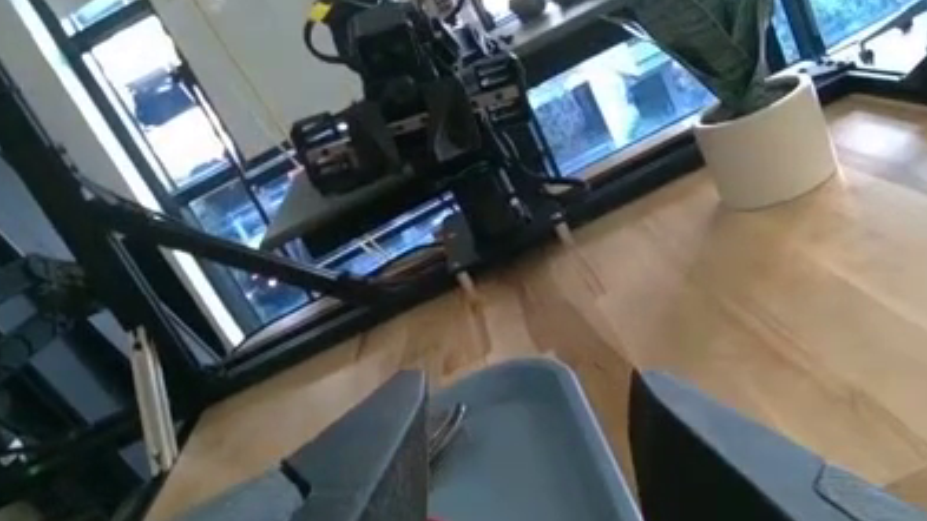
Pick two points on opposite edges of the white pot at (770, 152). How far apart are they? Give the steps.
Real size ≈ 9.2 cm
Edges: (709, 169), (824, 121)
Apparent size = √((824 - 709)² + (169 - 121)²) = 125 px
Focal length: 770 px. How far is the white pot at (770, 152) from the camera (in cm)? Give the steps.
Depth = focal length × real size / apparent size = 770 × 9.2 / 125 = 56.7 cm
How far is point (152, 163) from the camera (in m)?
3.53
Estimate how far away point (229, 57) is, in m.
3.24
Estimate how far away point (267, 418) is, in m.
0.69
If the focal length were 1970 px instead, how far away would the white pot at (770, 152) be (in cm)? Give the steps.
Depth = focal length × real size / apparent size = 1970 × 9.2 / 125 = 145.0 cm
